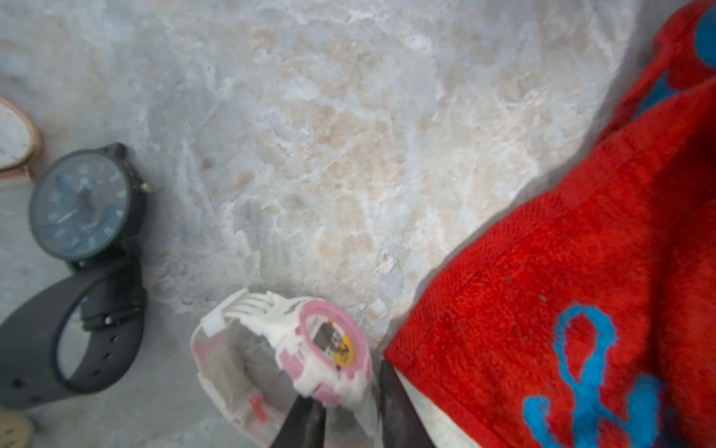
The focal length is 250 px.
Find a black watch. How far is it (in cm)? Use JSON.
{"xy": [88, 202], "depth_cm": 9.3}
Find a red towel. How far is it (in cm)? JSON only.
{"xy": [555, 339], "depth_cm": 8.4}
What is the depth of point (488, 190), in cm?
9.9
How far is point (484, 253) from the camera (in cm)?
9.4
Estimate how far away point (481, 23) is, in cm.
10.1
